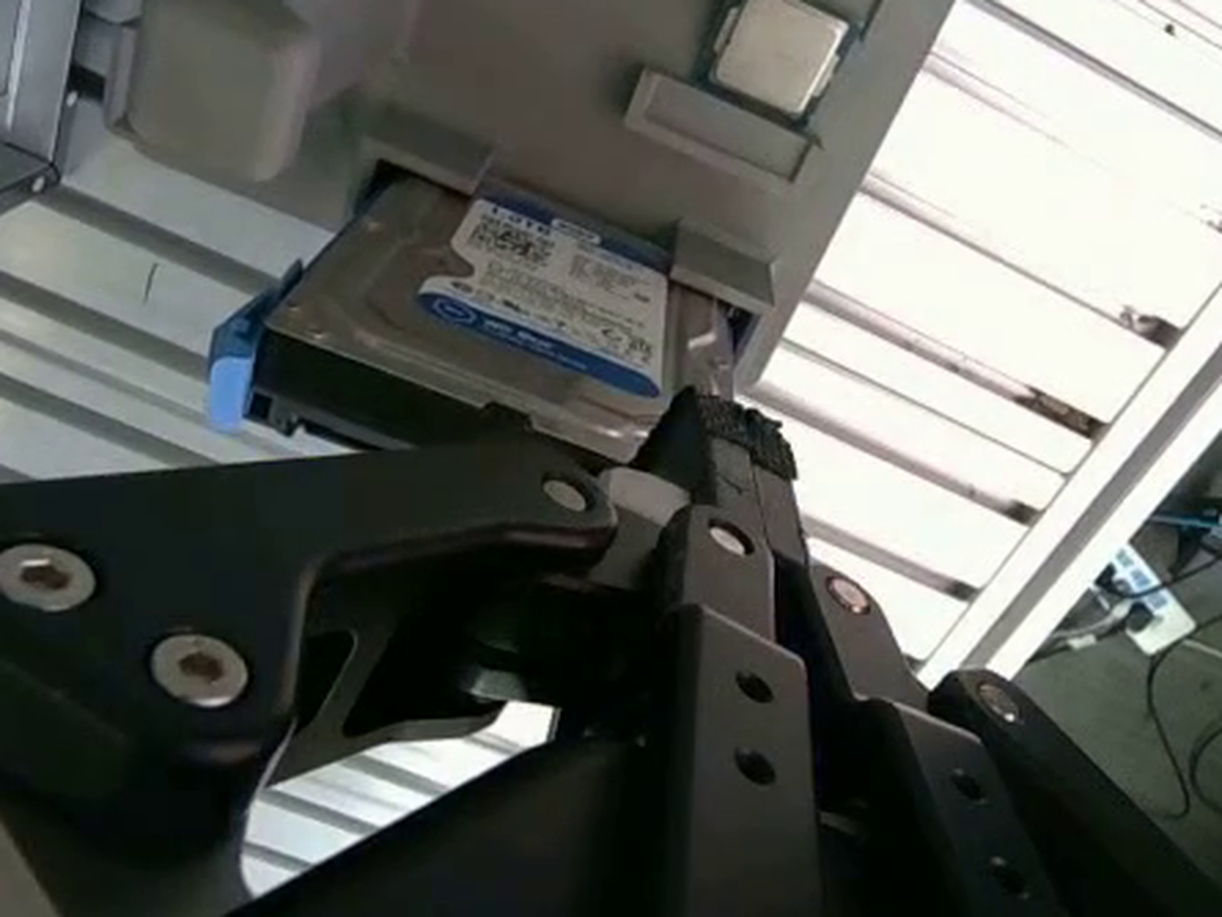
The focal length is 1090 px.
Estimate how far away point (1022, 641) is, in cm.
43.5
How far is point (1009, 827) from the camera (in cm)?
9.1
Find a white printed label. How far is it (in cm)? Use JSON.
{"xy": [561, 295], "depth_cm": 28.0}
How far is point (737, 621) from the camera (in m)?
0.108
